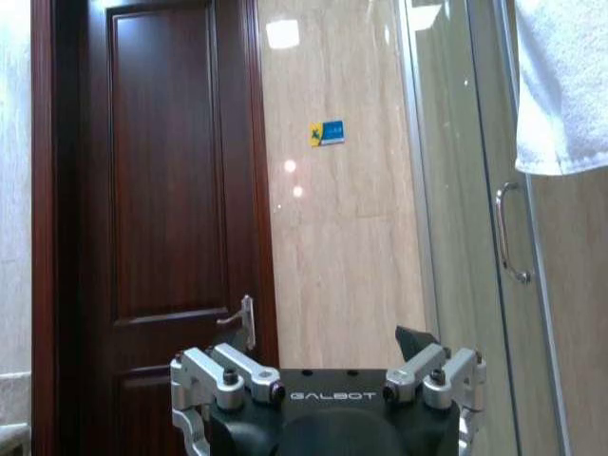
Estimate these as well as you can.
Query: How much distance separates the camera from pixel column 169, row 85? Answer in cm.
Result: Roughly 121.9 centimeters from the viewpoint.
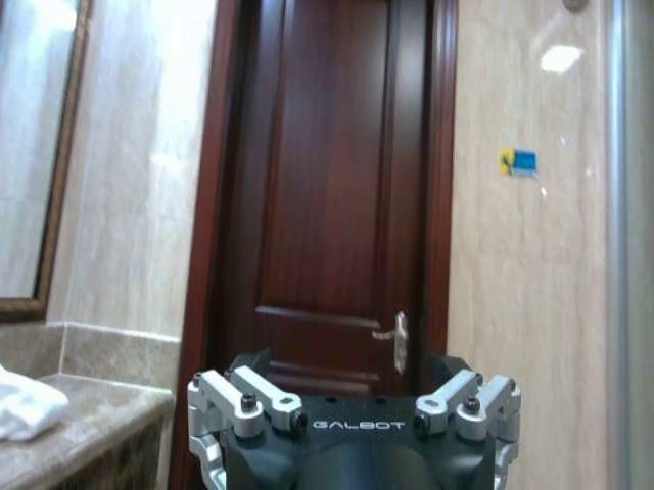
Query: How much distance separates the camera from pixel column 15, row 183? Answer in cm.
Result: Roughly 107.0 centimeters from the viewpoint.
